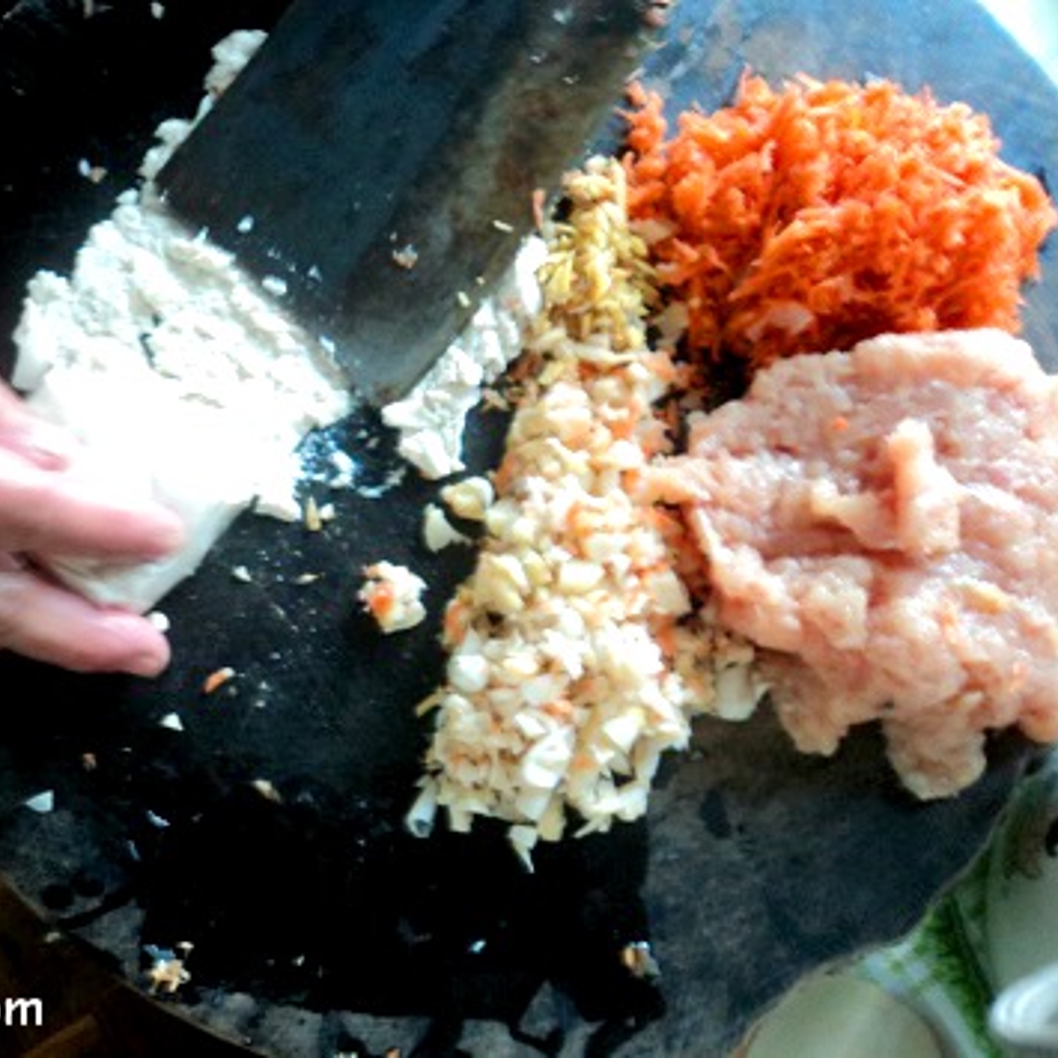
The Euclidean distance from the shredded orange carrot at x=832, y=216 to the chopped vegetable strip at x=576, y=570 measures 122 millimeters.
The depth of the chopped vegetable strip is 527 millimeters.
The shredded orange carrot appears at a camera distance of 530 millimeters.
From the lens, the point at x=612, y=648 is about 521 millimeters away.
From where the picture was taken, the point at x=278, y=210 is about 546 millimeters away.
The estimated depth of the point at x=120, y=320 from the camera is 545 millimeters.
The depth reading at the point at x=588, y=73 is 544 millimeters.
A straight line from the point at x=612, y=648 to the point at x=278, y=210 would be 156 millimeters long.
